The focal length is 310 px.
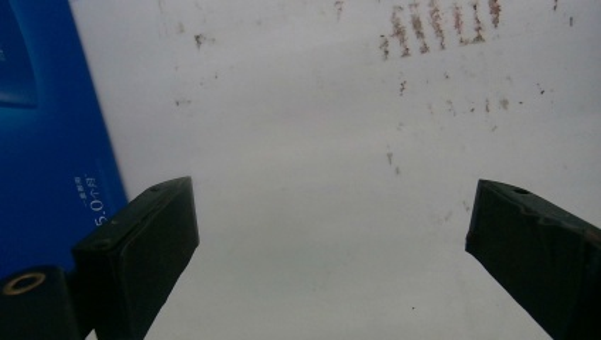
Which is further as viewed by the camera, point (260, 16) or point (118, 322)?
point (260, 16)

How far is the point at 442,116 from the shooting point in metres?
0.193

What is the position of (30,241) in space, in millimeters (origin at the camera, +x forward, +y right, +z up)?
(145, -128, -34)

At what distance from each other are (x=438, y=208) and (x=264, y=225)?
0.118m

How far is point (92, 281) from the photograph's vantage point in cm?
6.1

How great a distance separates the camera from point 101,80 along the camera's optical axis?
8.10 inches

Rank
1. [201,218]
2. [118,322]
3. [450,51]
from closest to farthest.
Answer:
[118,322]
[450,51]
[201,218]

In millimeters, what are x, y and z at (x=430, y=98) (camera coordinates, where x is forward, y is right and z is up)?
(192, 81, 45)

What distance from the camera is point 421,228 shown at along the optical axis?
0.206 m

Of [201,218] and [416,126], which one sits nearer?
[416,126]

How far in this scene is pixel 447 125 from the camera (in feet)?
0.635

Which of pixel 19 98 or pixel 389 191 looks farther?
pixel 389 191

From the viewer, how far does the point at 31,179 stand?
15.1cm

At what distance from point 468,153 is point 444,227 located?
0.051m

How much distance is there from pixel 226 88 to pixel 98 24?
0.094 m

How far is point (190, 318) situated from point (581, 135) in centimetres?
29.2

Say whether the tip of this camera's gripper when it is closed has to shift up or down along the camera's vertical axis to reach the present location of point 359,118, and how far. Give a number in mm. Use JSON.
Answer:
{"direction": "up", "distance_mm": 41}

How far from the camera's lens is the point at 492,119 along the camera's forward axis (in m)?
0.191

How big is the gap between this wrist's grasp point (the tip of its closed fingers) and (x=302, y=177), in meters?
0.093

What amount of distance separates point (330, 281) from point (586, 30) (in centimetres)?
22.0

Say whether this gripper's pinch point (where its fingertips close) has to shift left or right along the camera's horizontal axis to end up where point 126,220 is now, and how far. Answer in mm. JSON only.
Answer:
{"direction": "left", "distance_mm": 51}

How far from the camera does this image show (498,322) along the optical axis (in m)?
0.213

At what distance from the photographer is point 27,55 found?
6.34 inches

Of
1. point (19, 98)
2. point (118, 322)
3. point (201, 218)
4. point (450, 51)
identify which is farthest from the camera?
point (201, 218)

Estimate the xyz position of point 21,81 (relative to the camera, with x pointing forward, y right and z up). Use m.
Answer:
(0.155, -0.141, 0.045)

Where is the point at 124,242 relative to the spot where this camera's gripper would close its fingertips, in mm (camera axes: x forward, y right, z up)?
(-49, -47, -8)

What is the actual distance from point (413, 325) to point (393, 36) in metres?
0.196
